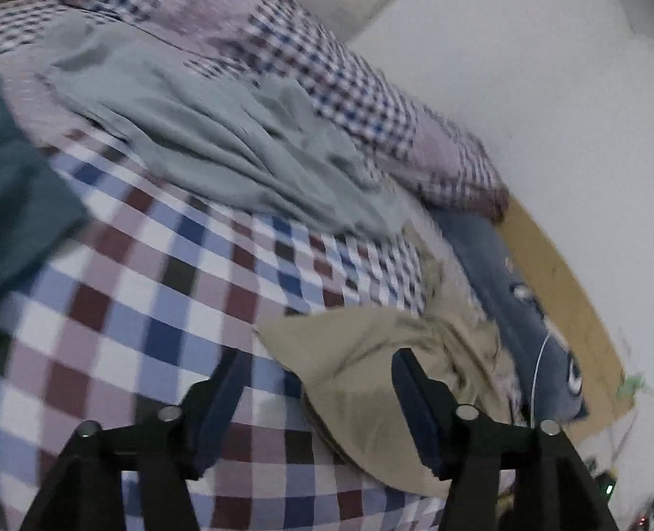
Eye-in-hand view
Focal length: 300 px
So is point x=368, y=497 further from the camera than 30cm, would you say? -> No
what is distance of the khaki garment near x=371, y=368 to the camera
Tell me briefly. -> Its depth is about 25.8cm.
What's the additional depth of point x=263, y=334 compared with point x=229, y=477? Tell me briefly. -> It's 7.6cm farther away.
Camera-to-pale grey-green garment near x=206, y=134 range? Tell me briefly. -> The camera is 26.4cm from the pale grey-green garment near x=206, y=134.
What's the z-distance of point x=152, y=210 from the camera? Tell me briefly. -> Depth: 19.8cm.
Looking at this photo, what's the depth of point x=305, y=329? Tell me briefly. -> It's about 23.1cm away.
